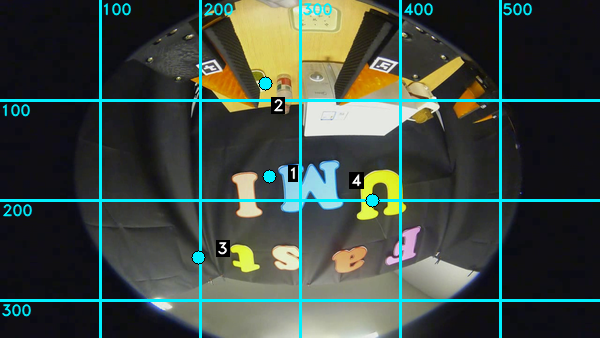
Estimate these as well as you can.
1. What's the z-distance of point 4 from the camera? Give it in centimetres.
Estimated at 77.7 cm.
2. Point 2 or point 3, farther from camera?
Point 3, by depth.
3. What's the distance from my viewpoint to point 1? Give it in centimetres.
The camera is 83.4 cm from point 1.
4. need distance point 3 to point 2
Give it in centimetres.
Straight line: 121.6 cm.
